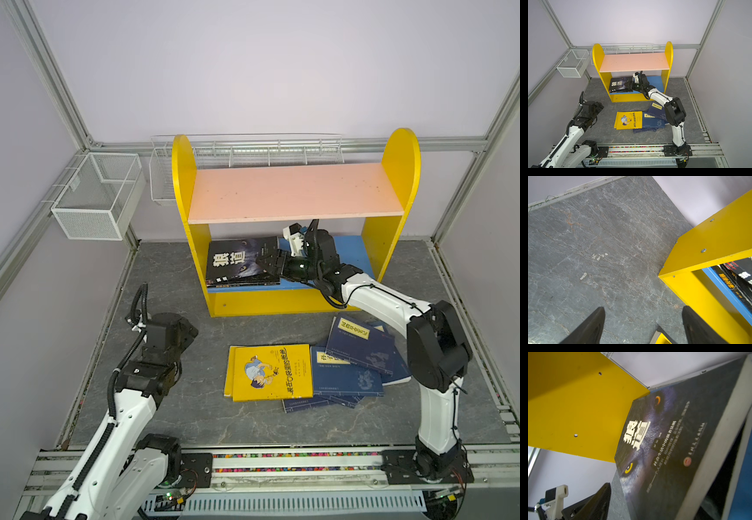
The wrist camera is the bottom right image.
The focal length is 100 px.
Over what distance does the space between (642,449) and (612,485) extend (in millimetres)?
571

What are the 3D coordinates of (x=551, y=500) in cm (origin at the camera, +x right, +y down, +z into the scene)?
(-24.3, 16.5, 28.7)

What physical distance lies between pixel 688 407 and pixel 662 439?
3.5 cm

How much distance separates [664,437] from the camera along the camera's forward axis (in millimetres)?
96

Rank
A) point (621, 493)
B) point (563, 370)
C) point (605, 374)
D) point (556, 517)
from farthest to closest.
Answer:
point (621, 493), point (556, 517), point (605, 374), point (563, 370)

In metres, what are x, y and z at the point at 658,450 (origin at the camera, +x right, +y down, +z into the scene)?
(0.018, 0.012, 0.097)

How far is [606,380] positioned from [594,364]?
3.3cm

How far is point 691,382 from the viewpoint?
9.1 centimetres

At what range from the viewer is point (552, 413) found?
0.18 meters

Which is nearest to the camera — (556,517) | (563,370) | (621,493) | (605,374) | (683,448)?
(683,448)

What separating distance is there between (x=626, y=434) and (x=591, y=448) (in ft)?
0.27

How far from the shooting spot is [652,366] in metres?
0.44

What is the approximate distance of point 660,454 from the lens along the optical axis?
9.2cm

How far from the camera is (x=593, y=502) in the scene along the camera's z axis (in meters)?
0.07

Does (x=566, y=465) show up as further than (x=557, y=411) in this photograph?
Yes

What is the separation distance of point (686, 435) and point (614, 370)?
21.8 centimetres

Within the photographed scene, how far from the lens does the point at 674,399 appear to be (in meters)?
0.10

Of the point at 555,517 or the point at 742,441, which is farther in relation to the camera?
the point at 555,517

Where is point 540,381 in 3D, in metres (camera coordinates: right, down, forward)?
(-0.163, -0.083, 0.163)

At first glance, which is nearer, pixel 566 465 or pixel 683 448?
pixel 683 448

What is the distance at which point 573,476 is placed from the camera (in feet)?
1.82

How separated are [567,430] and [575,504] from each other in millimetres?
189

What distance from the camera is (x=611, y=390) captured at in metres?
0.22
